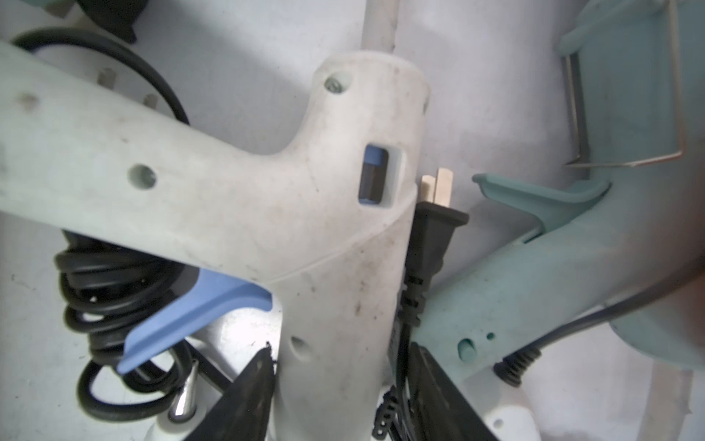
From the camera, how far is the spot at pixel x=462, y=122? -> 107 mm.
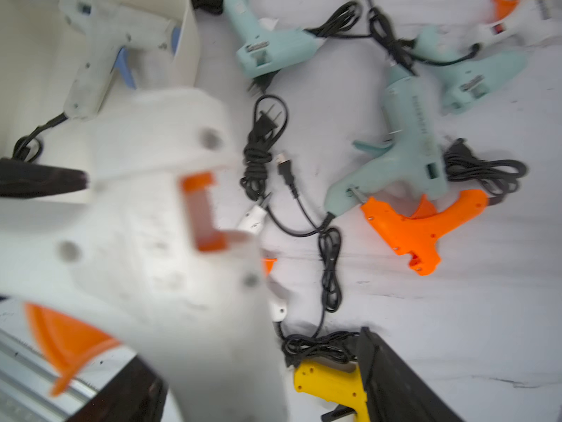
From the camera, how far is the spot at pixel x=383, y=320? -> 307 mm.
